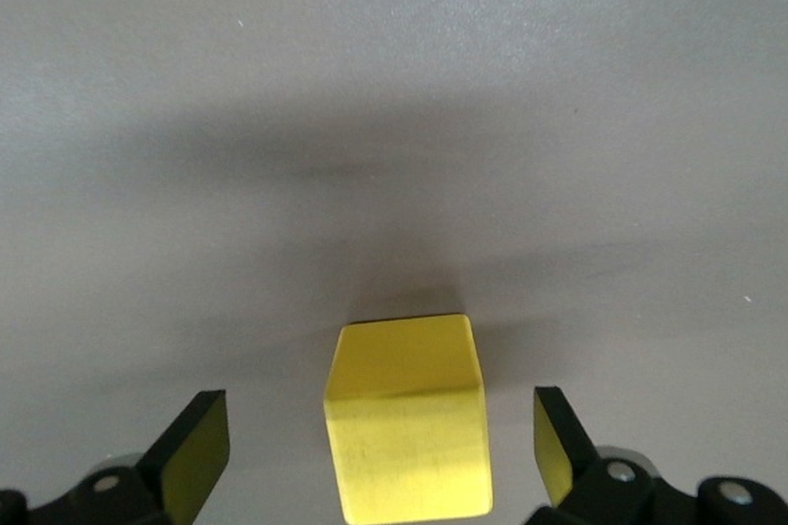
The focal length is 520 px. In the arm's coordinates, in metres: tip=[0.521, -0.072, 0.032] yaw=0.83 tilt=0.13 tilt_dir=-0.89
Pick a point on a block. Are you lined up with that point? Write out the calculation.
Block: pixel (410, 437)
Going straight down, the gripper lands at: (381, 398)
Gap right in the picture ≈ 0.009 m
Gap up in the picture ≈ -0.011 m
Picture right, in the arm's axes = (cos(yaw), sin(yaw)) = (cos(0.83), sin(0.83)) = (0.675, 0.738)
Picture up, in the arm's axes = (-sin(yaw), cos(yaw)) = (-0.738, 0.675)
Move = gap right × picture right + gap up × picture up = 0.009 × (0.675, 0.738) + (-0.011) × (-0.738, 0.675) = (0.014, -0.001) m
Goal = tip + move = (0.521, -0.072) + (0.014, -0.001) = (0.535, -0.073) m
Length of the move = √(0.014² + (-0.001)²) = 0.014 m
Lined up (within 0.02 m)? 0.014 < 0.02, so yes
